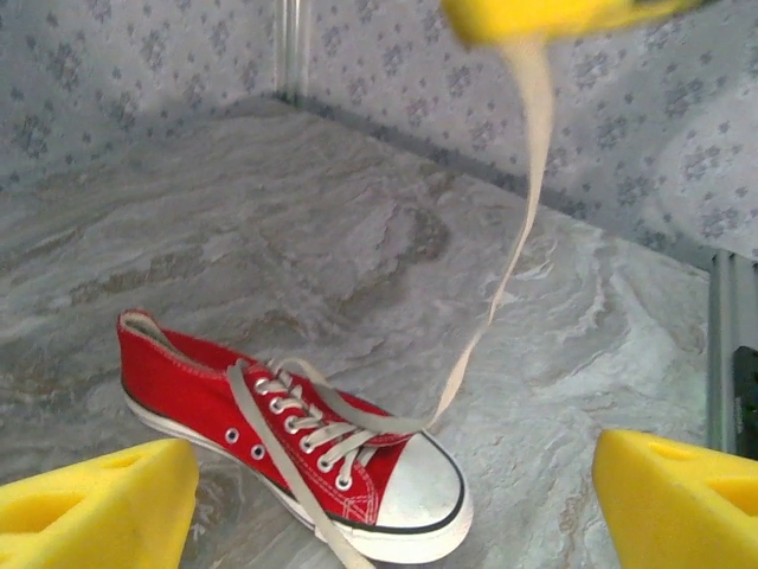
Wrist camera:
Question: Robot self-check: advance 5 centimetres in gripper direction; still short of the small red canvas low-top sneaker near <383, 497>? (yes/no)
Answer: yes

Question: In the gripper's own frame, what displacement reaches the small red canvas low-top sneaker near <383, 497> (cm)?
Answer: left by 0.4 centimetres, down by 14.8 centimetres, forward by 11.5 centimetres

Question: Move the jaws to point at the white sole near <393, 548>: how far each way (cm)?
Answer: right by 0.3 centimetres, down by 17.0 centimetres

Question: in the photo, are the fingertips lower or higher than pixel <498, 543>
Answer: higher

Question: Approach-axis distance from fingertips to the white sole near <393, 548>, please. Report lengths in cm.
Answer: roughly 10.0 centimetres

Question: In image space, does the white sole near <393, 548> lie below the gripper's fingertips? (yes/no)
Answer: yes

